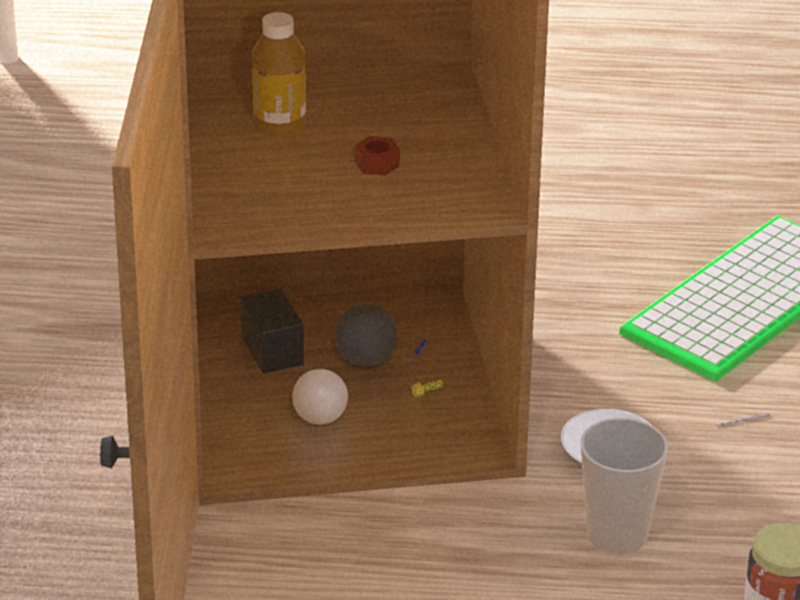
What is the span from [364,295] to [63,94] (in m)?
0.599

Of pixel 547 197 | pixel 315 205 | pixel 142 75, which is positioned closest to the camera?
pixel 142 75

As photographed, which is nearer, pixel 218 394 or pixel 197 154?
pixel 197 154

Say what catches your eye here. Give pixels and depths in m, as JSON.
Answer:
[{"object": "box", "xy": [272, 331], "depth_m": 2.724}, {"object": "bottle", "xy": [278, 78], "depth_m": 2.544}]

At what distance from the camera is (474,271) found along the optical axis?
2788mm

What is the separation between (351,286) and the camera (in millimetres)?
2850

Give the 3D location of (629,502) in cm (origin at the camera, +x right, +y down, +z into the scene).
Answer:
(22.0, 19.4, 248.7)

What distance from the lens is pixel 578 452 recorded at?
2.656 meters

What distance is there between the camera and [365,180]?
8.254 feet

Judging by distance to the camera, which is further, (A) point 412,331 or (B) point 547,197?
(B) point 547,197

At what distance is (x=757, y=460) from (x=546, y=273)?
392mm

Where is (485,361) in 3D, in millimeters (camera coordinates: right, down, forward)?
(91, 65, 2762)

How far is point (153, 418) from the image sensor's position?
2177 mm

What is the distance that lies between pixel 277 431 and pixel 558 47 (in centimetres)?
89.1

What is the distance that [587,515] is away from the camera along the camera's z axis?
2532 mm

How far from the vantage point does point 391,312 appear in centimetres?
284.7

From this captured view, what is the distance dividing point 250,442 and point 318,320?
8.89 inches

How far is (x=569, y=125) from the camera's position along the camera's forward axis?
3.197 m
